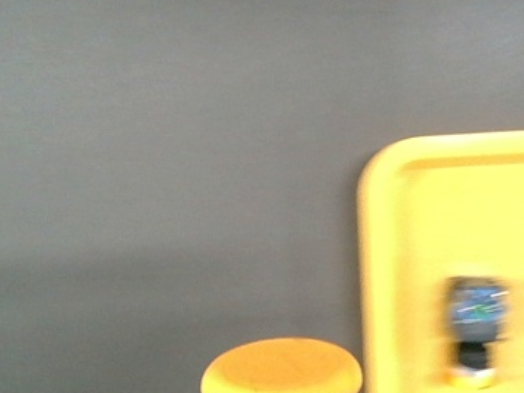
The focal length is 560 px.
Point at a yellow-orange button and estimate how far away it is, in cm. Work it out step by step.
Location: (279, 385)
Edges: (202, 386), (359, 386)
Apparent span = 359 - 202 = 157 px
True span ≈ 3.7 cm
Distance = focal length · true span / apparent span = 560 · 3.7 / 157 = 13.2 cm
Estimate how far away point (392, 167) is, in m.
0.35
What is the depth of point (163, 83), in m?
0.38
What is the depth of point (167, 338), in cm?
42.4
